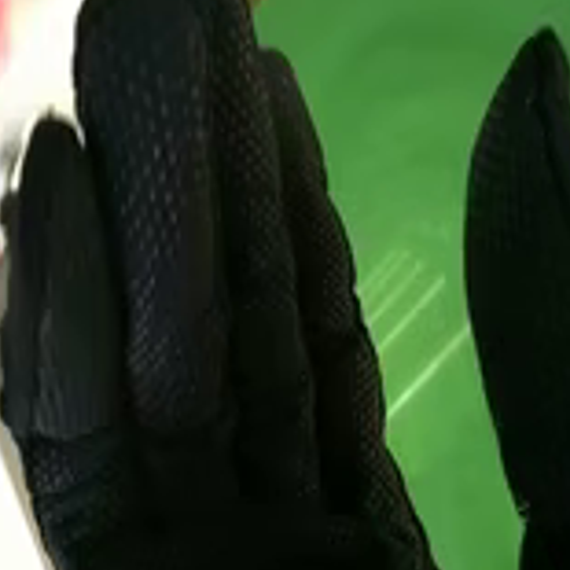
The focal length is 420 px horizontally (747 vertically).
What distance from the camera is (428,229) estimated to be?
1.283 metres

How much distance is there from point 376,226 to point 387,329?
18.5 centimetres

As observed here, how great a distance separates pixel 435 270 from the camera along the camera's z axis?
129.2cm

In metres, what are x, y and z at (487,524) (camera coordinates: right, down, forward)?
(0.615, 0.414, 1.323)

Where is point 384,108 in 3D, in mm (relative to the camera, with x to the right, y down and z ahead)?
(287, -292, 1267)

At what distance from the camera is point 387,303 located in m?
1.326

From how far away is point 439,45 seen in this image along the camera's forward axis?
3.981 ft

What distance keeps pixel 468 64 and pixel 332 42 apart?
37.4 cm

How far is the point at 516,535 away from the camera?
130.7 cm

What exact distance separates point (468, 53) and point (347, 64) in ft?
1.068

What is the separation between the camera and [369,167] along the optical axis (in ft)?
4.253

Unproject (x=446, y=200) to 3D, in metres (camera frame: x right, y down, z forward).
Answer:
(0.465, -0.137, 1.263)

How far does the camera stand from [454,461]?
1.328m

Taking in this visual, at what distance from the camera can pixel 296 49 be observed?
4.264 feet

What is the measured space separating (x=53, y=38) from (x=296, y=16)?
110.4cm

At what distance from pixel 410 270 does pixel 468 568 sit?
0.560 meters

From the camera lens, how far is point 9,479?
261.3 centimetres
